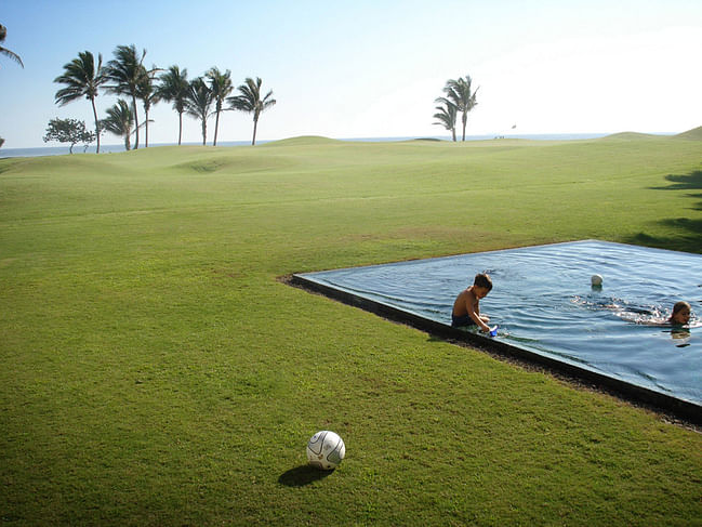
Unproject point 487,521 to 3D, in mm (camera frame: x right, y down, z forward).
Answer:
(761, 1438, 3200)

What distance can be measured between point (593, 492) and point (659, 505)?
348 millimetres

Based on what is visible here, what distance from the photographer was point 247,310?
7.33 metres

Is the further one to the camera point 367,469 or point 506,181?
point 506,181

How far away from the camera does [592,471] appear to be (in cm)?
361

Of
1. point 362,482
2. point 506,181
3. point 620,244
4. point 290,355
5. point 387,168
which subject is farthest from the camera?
point 387,168

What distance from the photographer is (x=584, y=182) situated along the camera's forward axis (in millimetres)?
23900

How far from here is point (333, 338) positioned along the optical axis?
6238mm

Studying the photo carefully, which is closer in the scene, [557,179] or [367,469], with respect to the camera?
[367,469]

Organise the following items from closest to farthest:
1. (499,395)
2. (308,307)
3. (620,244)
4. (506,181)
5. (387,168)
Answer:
(499,395) → (308,307) → (620,244) → (506,181) → (387,168)

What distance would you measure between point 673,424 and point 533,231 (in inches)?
344

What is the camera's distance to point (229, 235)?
13.3 m

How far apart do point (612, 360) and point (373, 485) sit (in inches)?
117

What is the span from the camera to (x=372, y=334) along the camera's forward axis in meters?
6.35

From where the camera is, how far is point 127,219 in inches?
653

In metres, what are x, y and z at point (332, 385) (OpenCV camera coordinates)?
(-0.16, 1.07, 5.00)

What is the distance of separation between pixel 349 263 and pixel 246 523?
6802 mm

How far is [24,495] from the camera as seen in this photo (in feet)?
11.7

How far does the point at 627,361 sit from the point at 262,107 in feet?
221

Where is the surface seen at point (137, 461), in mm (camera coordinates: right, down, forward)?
(-1450, 1347, 3895)

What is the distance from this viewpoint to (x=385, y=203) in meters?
18.7

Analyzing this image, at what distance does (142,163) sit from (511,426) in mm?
44416

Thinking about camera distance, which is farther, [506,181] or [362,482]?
[506,181]
